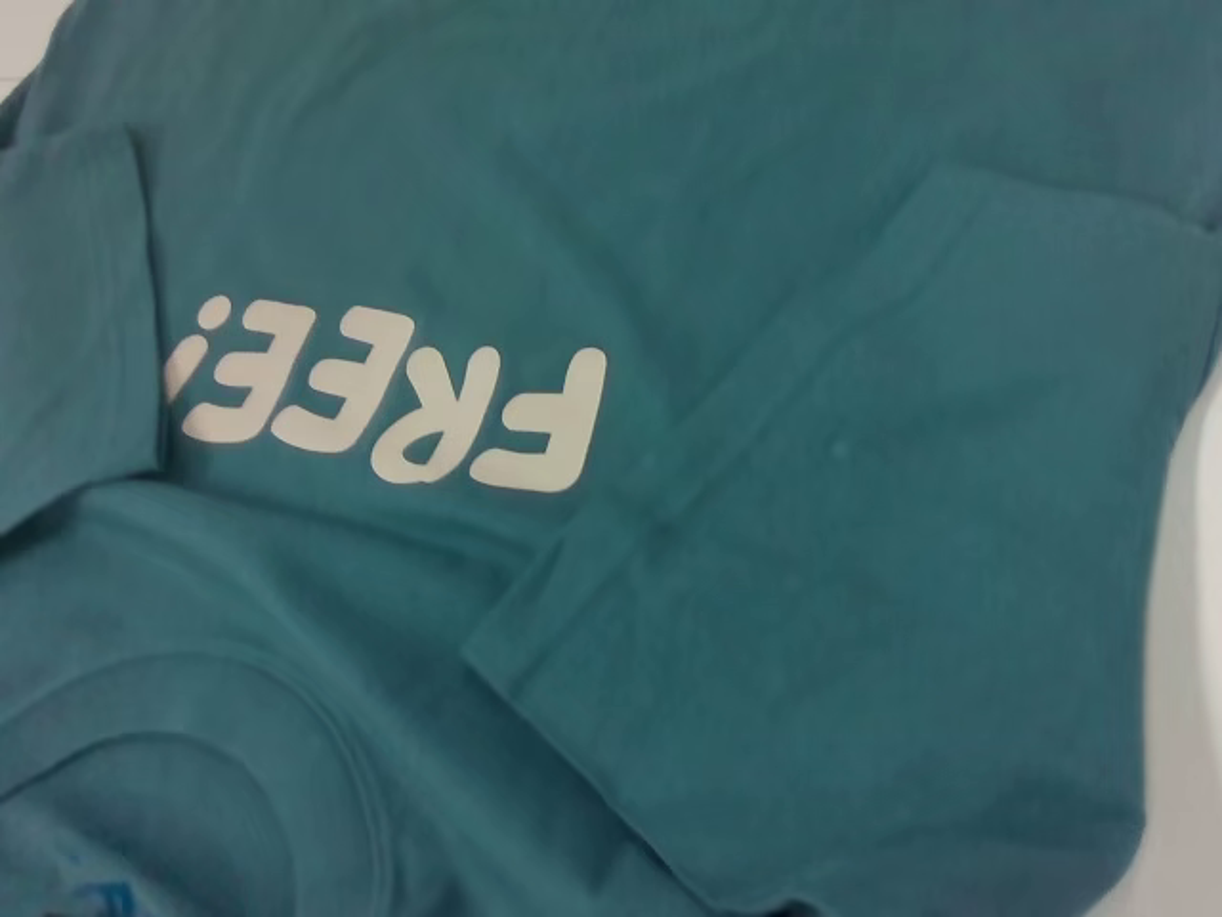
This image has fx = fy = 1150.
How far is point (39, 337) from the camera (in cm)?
44.2
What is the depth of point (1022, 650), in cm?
25.8
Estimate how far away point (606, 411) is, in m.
0.331
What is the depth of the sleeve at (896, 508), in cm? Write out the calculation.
Physical size ≈ 14.1 cm
Endpoints: (746, 353), (1140, 758)
Size in pixels = √((1140 - 746)² + (758 - 353)²) = 565 px
Depth = focal length · physical size / size in pixels = 1150 · 14.1 / 565 = 28.7 cm
